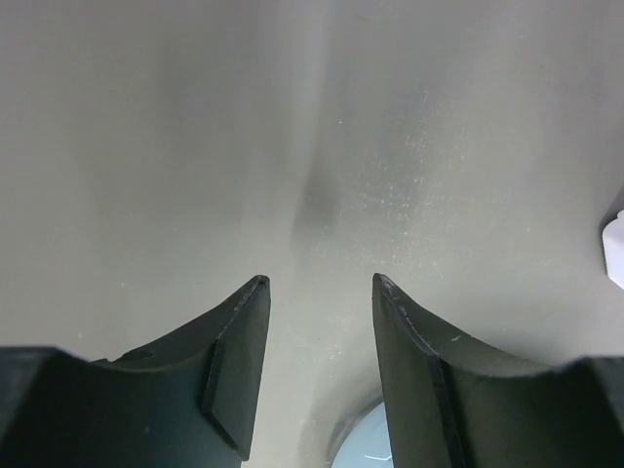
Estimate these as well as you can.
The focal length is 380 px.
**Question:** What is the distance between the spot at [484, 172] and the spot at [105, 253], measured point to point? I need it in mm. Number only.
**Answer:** 176

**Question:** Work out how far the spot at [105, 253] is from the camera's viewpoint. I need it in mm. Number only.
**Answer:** 172

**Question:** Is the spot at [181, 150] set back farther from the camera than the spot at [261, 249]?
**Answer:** no

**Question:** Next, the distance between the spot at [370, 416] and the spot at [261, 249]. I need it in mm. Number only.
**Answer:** 126

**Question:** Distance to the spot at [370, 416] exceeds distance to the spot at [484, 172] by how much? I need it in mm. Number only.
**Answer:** 54

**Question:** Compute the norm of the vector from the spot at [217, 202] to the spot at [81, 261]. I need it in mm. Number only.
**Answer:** 70

